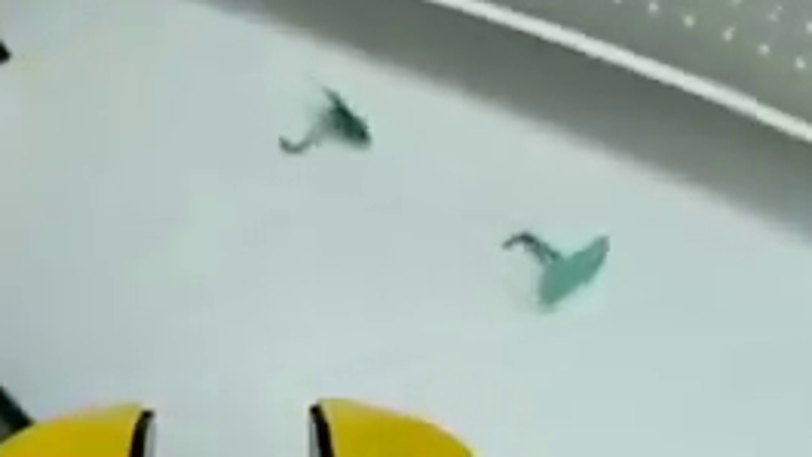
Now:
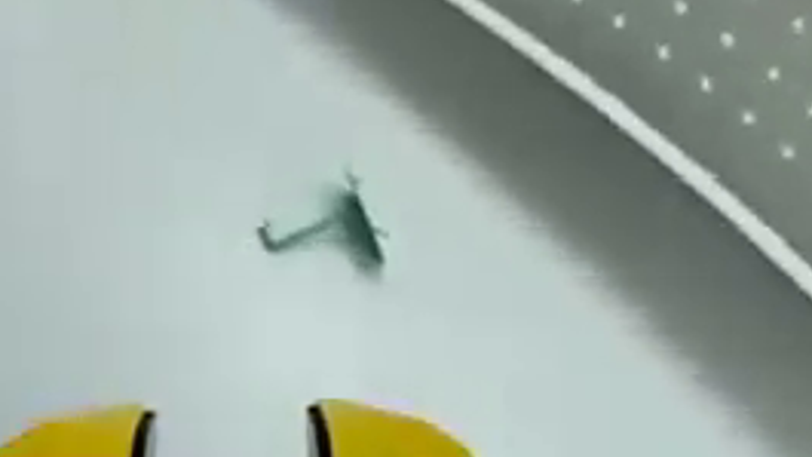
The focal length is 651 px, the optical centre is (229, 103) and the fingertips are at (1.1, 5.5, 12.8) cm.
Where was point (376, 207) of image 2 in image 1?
[356, 106]
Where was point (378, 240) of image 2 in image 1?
[363, 125]
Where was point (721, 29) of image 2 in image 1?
out of view
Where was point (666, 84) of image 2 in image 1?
out of view
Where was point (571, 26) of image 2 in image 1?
out of view
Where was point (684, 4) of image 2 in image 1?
out of view
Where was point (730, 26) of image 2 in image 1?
out of view
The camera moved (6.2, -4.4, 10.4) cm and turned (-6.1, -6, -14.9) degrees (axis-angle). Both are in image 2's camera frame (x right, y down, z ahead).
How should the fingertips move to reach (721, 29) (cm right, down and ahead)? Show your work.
Same point in image 1: out of view, so can't triangulate
Depth ≈ 21.3 cm
Right of the camera ≈ 20.5 cm
Down from the camera ≈ -3.1 cm
From the fingertips = (right, down, depth) - fingertips = (20.5, -3.1, 21.3) - (1.1, 5.5, 12.8) = (19.4, -8.6, 8.5) cm
Would closing now pinch that exact spot? no
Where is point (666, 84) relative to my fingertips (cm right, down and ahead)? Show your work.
Same point in image 1: out of view, so can't triangulate
Depth ≈ 25.0 cm
Right of the camera ≈ 20.0 cm
Down from the camera ≈ -0.9 cm
From the fingertips = (right, down, depth) - fingertips = (20.0, -0.9, 25.0) - (1.1, 5.5, 12.8) = (18.9, -6.4, 12.2) cm
Would closing now pinch that exact spot? no
